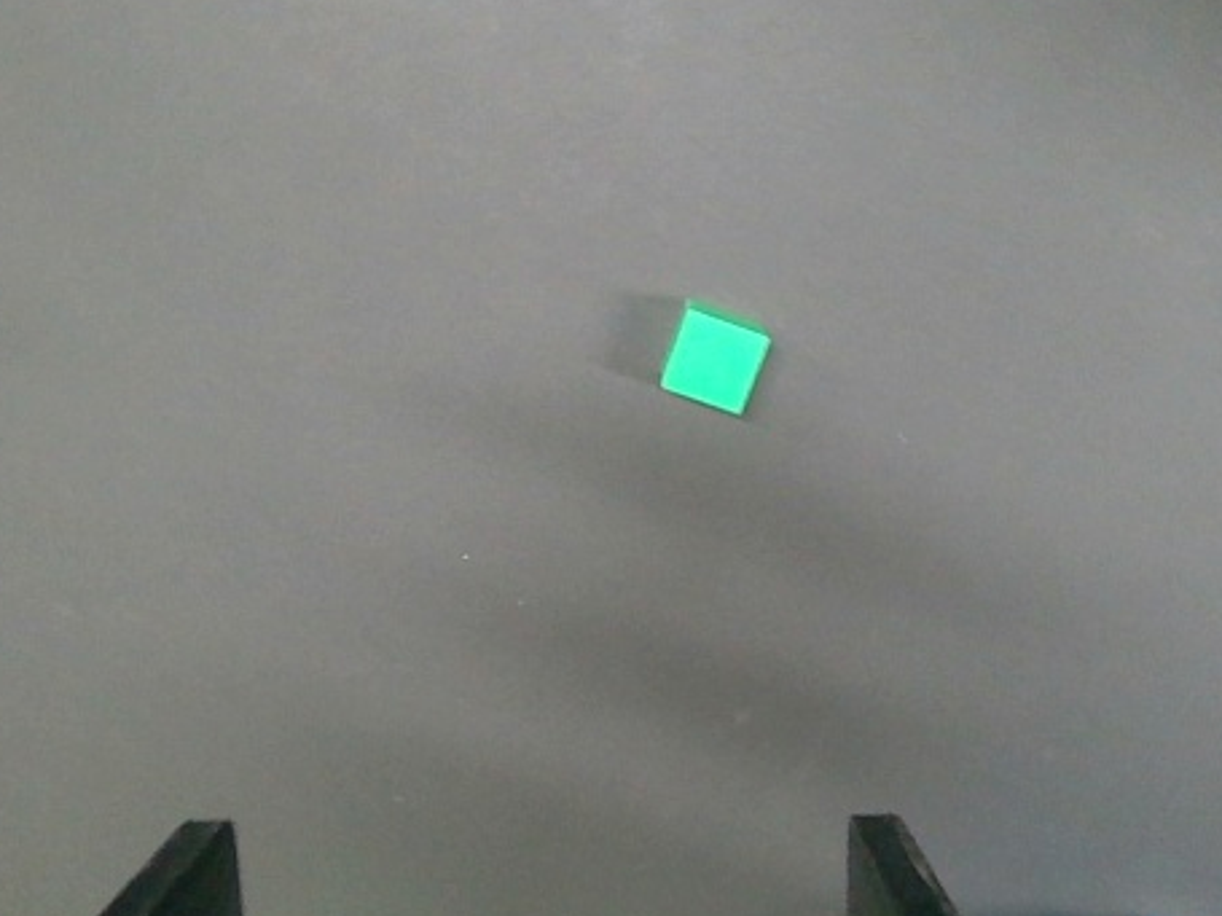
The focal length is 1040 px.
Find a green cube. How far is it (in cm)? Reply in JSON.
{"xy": [721, 347], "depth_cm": 44.1}
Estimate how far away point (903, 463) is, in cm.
48.3
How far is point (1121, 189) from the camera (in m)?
0.443
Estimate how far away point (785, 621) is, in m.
0.509
